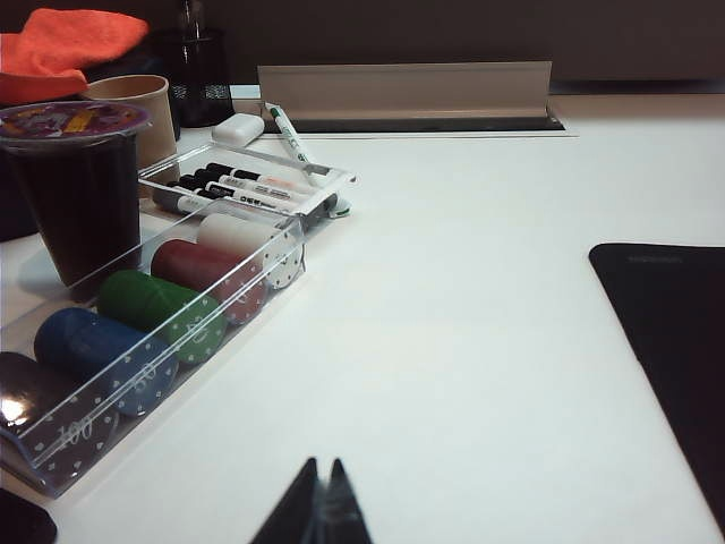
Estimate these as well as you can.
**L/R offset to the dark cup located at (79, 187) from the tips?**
Left: 160 mm.

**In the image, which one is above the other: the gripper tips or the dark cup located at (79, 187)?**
The dark cup located at (79, 187).

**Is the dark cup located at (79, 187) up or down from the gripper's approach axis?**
Down.

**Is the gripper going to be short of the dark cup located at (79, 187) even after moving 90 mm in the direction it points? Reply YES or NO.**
YES.

